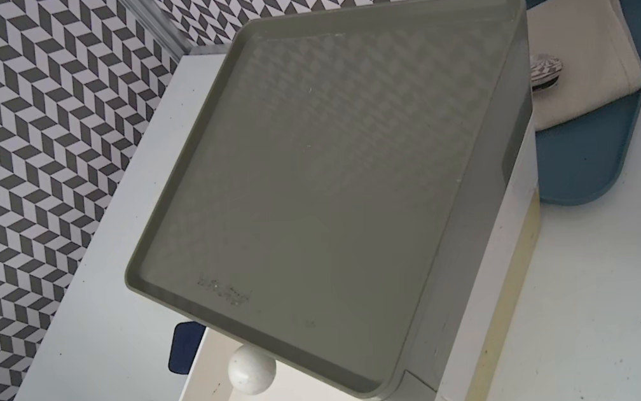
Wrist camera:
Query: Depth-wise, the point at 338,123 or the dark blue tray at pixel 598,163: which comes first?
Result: The point at 338,123
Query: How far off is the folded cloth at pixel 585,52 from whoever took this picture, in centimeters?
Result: 43 centimeters
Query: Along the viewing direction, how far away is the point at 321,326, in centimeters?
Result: 19 centimeters
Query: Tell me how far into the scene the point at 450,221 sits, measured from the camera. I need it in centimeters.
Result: 19 centimeters
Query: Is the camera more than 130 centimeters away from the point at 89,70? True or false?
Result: False
